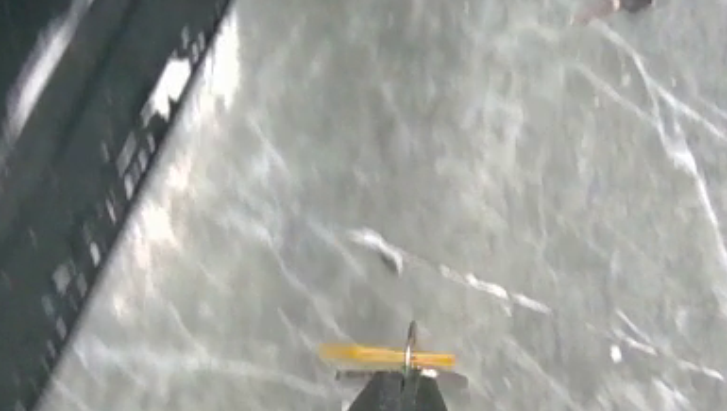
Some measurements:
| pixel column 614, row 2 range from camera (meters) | 0.483 |
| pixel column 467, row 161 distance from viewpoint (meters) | 0.442 |
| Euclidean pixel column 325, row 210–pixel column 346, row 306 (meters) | 0.051 |
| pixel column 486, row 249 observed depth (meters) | 0.427 |
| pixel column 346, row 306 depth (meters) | 0.411 |
